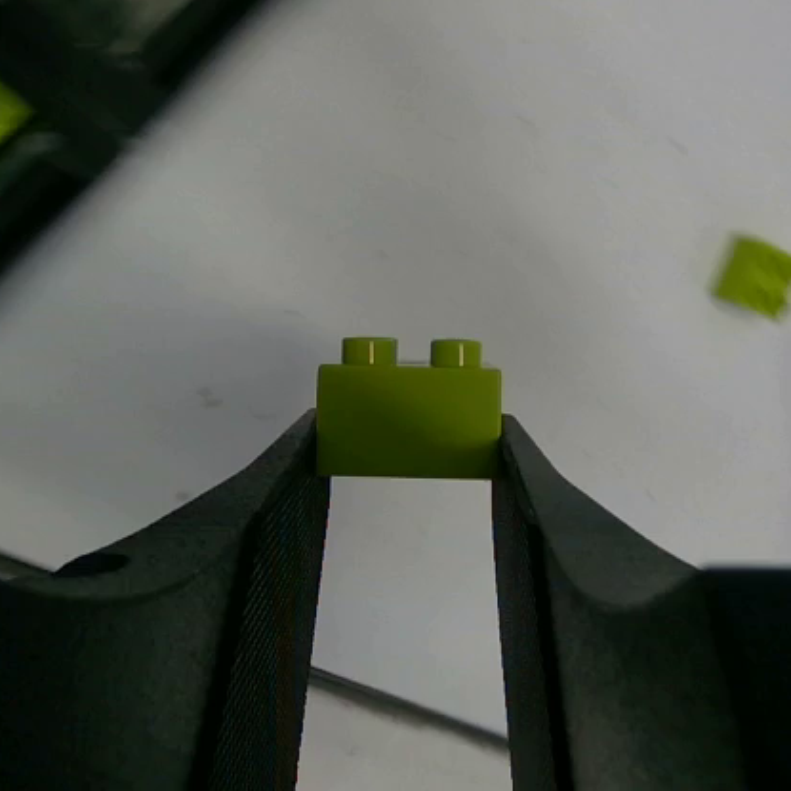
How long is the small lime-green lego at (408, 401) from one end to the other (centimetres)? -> It comes to about 3.3 cm.
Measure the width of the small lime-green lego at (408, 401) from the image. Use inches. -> About 0.8 in.
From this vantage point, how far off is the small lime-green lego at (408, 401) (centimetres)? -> 13.4 cm from the camera.
